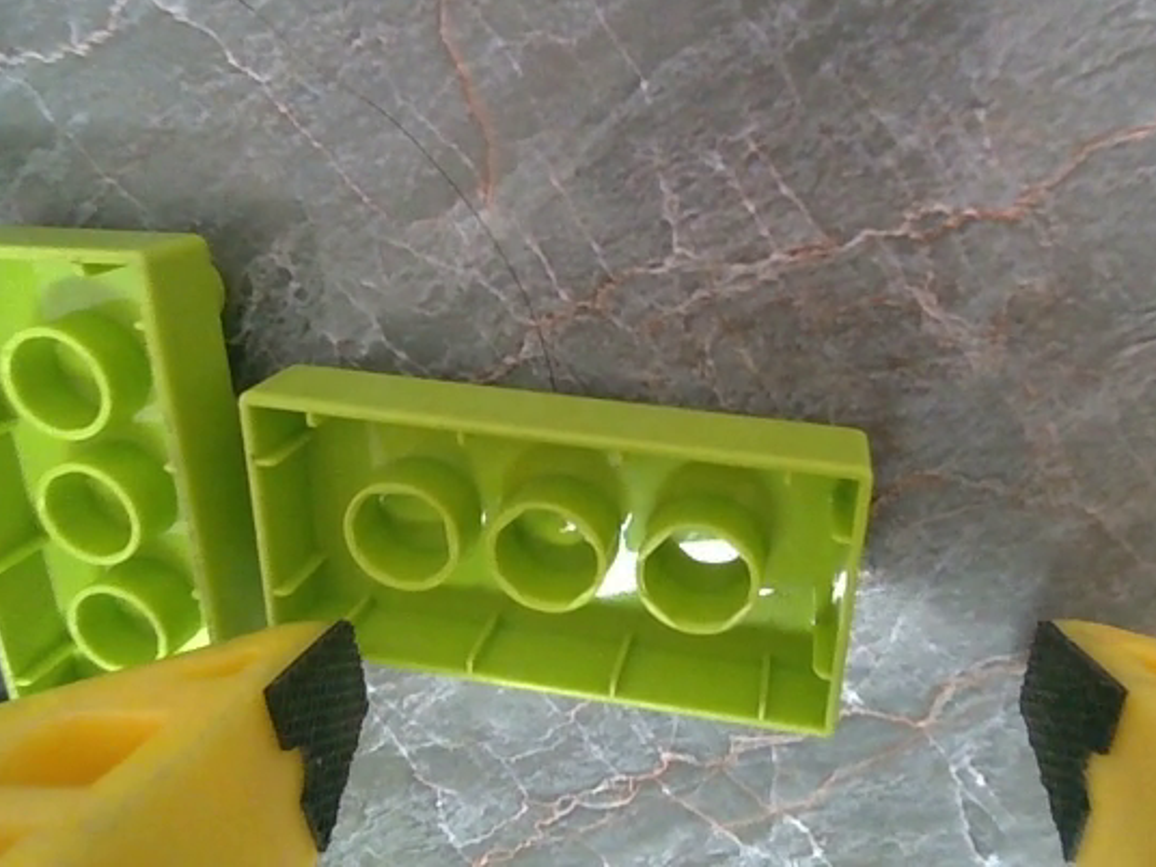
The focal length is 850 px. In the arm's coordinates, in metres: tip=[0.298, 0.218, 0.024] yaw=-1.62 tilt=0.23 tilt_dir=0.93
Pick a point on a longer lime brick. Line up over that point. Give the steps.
Longer lime brick: at (572, 544)
Where the gripper would land: (691, 659)
Offset right in the picture ≈ -0.014 m
Offset up in the picture ≈ 0.011 m
Picture right, in the arm's axes = (cos(yaw), sin(yaw)) = (cos(-1.62), sin(-1.62)) = (-0.049, -0.999)
Picture up, in the arm's axes = (-sin(yaw), cos(yaw)) = (0.999, -0.049)
Move = offset right · picture right + offset up · picture up = -0.014 · (-0.049, -0.999) + 0.011 · (0.999, -0.049) = (0.012, 0.013) m
New position = tip + move = (0.298, 0.218) + (0.012, 0.013) = (0.310, 0.231) m
Length of the move = √(0.012² + 0.013²) = 0.018 m
Already lined up (within 0.02 m)? 0.018 < 0.02, so yes
